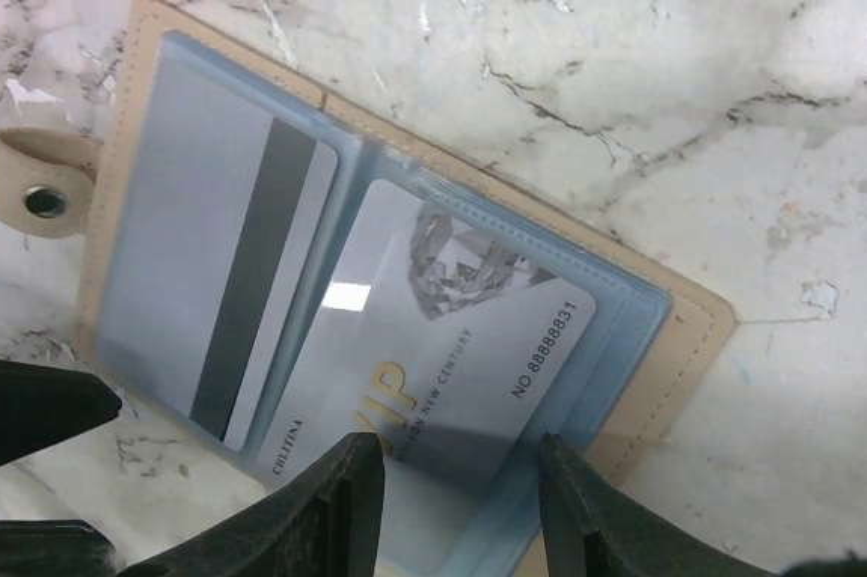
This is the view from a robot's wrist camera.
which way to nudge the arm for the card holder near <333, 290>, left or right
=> Left
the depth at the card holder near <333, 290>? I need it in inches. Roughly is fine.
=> 6 inches
